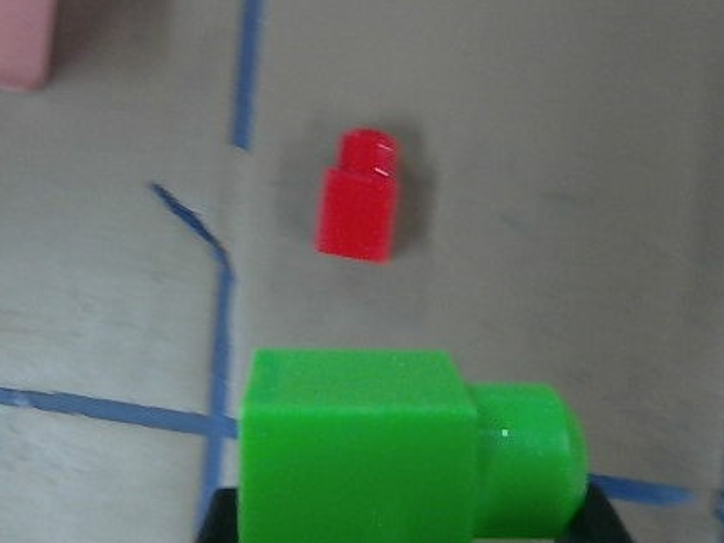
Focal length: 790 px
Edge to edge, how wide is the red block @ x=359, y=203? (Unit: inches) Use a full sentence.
The width across the red block @ x=359, y=203 works out to 1.2 inches.
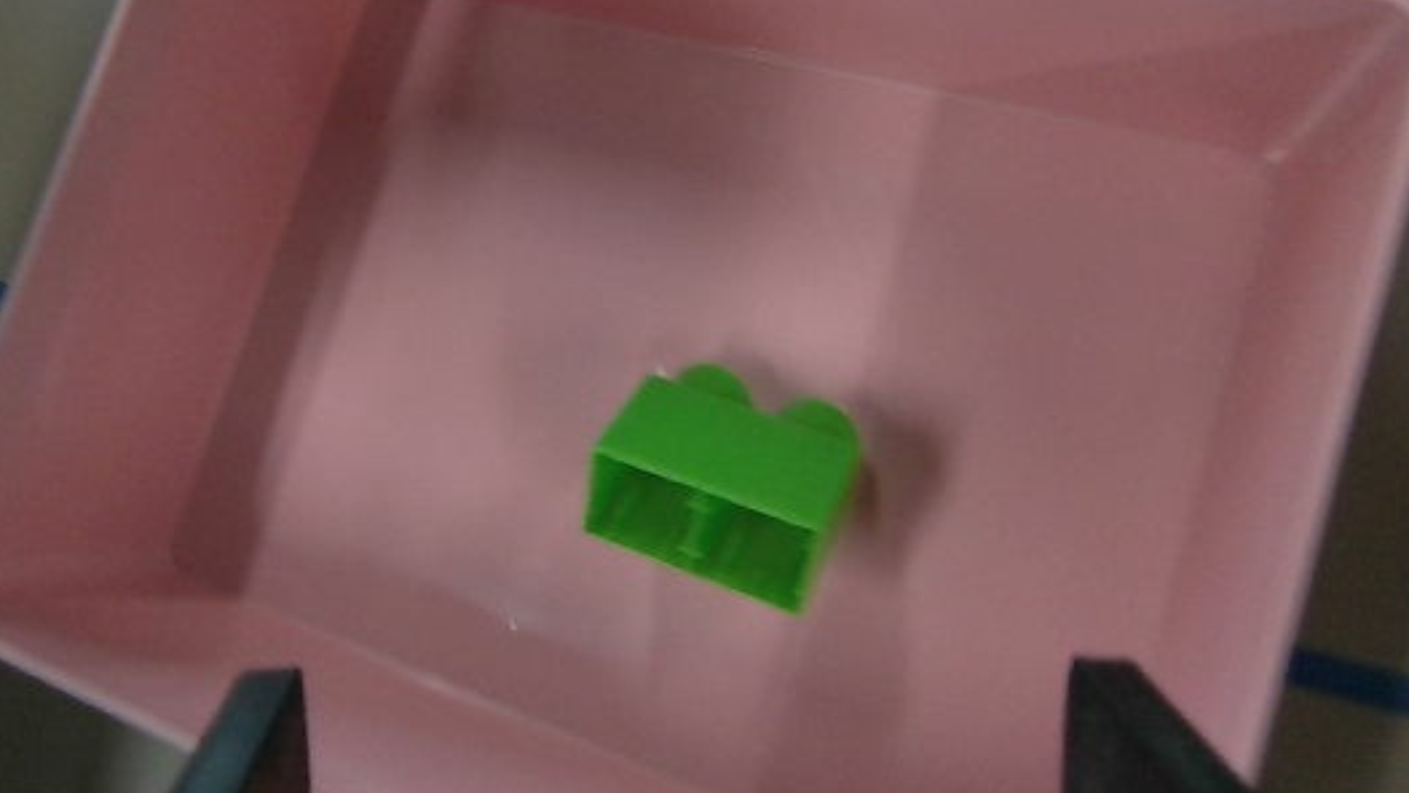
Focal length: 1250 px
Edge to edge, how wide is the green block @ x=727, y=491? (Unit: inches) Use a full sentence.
The width across the green block @ x=727, y=491 works out to 2.6 inches.
